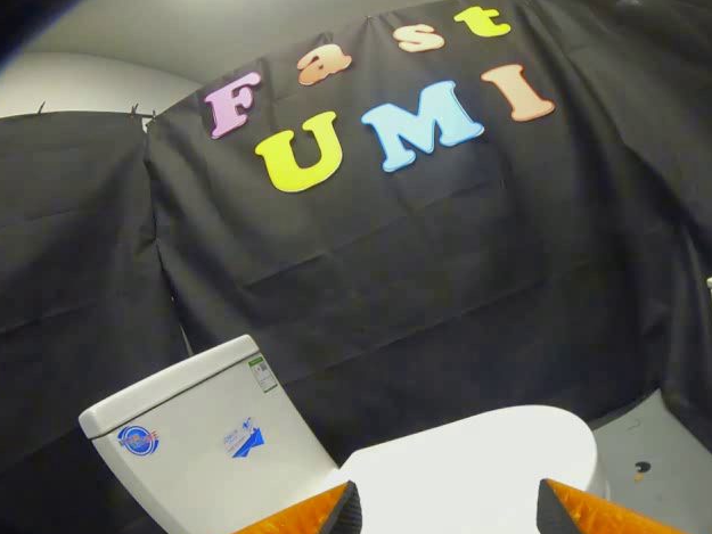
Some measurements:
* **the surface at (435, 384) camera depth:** 106 centimetres
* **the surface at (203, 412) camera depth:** 46 centimetres
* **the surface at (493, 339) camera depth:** 103 centimetres
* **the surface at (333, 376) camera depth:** 115 centimetres
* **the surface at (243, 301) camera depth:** 127 centimetres
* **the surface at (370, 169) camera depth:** 124 centimetres
